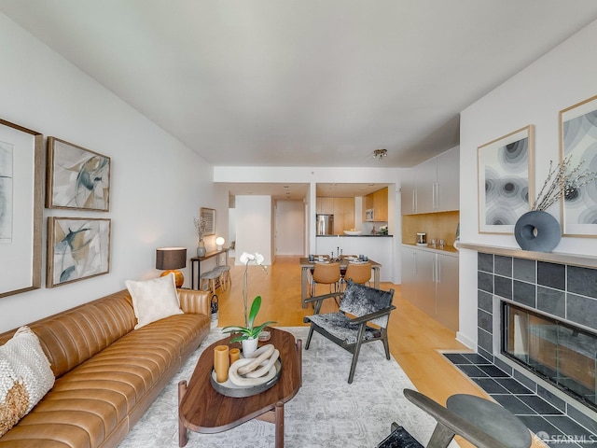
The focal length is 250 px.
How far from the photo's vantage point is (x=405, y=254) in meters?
4.70

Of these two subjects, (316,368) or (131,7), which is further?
(316,368)

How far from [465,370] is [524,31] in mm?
2722

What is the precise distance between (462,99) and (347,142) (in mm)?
1593

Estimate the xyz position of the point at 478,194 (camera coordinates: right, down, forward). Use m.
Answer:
(1.85, -0.30, 2.58)

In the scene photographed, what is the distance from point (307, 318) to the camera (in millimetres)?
2684

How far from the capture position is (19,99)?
5.45ft

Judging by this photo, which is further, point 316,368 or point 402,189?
point 402,189

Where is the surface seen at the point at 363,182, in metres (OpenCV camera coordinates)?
(1.44, -0.92, 5.54)

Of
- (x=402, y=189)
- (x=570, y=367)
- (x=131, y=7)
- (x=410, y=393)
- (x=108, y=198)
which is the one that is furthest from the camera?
(x=402, y=189)

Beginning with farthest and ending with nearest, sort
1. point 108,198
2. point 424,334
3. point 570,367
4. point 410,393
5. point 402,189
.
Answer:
point 402,189 > point 424,334 > point 108,198 > point 570,367 > point 410,393

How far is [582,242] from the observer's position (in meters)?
1.64

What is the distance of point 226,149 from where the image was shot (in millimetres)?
4293

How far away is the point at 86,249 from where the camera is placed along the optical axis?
217 centimetres

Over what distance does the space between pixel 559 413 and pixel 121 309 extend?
11.6 ft

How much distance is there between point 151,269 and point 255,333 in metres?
2.09

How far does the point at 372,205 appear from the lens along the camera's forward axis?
7.35 m

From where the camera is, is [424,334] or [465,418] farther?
[424,334]

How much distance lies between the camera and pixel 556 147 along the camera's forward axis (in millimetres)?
1809

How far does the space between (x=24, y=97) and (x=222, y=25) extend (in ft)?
4.70

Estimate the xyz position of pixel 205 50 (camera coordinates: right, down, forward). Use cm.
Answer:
(-67, -125, 181)

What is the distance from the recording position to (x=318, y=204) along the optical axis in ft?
28.7

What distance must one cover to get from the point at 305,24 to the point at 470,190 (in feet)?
7.62
